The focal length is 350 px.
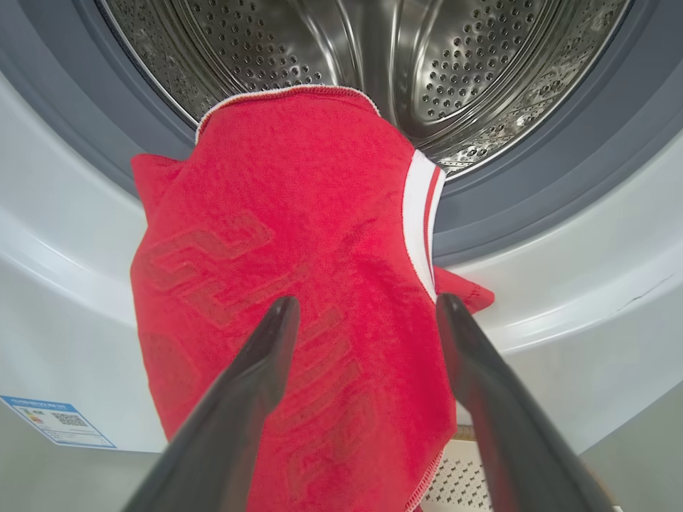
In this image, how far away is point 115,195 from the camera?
0.735 feet

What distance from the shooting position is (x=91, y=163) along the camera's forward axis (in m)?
0.214

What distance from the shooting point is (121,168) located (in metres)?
0.219

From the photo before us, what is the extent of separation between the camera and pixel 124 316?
0.785 feet

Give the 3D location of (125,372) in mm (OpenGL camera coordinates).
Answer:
(-173, -94, -279)

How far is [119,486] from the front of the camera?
0.355 m

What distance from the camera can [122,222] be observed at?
23.0cm

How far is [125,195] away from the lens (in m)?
0.226

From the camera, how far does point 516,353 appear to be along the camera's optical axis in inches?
9.18

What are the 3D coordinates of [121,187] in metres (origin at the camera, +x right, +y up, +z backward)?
(-0.138, 0.043, -0.223)

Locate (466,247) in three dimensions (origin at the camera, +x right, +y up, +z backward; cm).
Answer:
(7.8, 0.5, -21.0)

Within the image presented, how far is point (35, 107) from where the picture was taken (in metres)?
0.190
